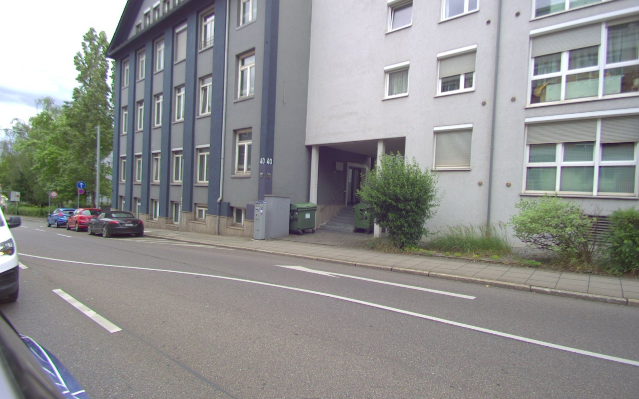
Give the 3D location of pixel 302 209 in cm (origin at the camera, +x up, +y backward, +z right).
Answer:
(-52, -1517, -56)

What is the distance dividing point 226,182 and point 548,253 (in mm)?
13811

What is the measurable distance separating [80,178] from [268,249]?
3413cm

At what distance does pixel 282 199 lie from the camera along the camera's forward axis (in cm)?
1497

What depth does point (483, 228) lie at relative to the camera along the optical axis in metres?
9.90

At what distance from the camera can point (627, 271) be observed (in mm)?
7146

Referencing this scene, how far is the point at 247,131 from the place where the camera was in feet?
54.3

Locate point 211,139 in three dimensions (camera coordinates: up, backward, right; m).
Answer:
(3.06, -17.85, -5.51)

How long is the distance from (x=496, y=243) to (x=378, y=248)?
3.49 metres

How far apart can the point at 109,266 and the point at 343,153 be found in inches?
548

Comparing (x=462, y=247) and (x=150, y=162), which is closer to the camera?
(x=462, y=247)

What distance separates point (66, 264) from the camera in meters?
8.53

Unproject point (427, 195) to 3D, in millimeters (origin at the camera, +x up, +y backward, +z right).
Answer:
(103, -10467, 3546)

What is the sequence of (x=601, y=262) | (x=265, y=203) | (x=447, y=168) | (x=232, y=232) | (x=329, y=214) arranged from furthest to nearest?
(x=329, y=214) → (x=232, y=232) → (x=265, y=203) → (x=447, y=168) → (x=601, y=262)

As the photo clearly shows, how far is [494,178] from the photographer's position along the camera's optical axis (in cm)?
1121

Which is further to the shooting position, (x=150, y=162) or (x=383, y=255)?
(x=150, y=162)

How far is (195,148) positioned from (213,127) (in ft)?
7.89

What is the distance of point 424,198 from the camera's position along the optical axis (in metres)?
10.3

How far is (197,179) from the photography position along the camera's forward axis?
19.4 metres

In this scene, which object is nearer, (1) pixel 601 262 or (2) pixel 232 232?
(1) pixel 601 262

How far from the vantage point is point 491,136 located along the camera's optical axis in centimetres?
1128

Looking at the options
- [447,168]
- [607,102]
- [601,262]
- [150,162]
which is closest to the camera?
[601,262]

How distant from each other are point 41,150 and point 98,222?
108 feet
